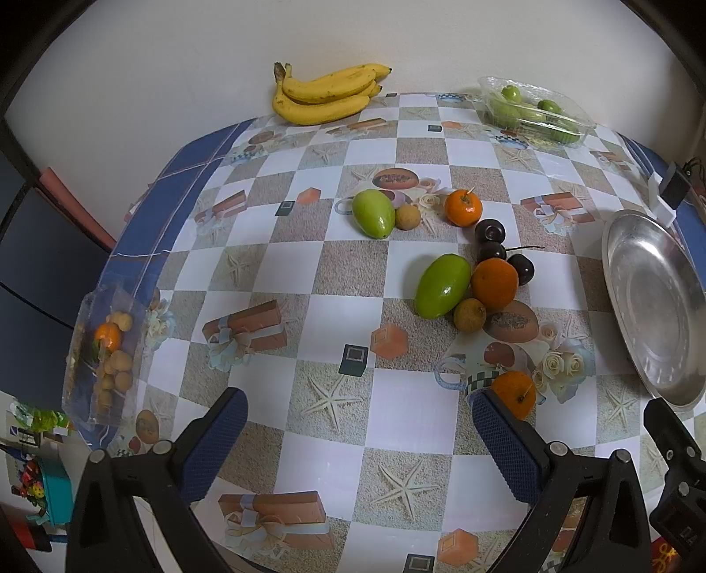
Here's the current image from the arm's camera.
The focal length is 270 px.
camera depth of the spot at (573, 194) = 23 centimetres
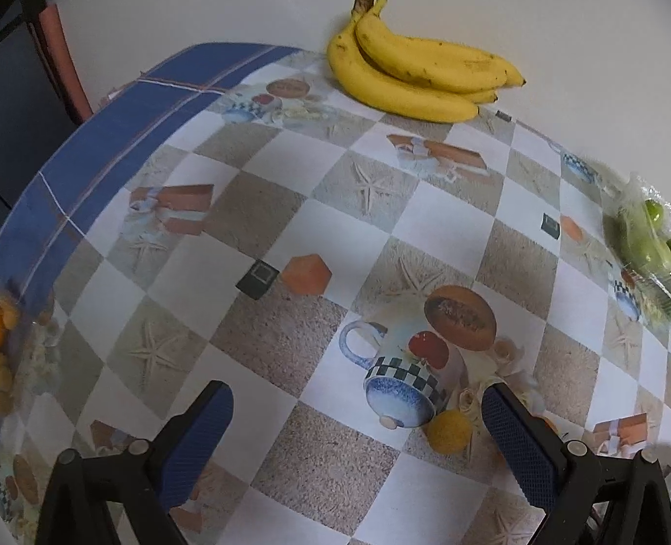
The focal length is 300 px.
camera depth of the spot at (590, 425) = 14 centimetres
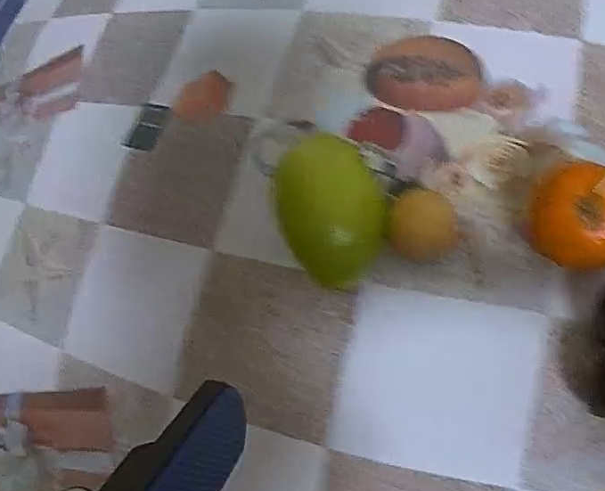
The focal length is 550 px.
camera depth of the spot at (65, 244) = 25 centimetres
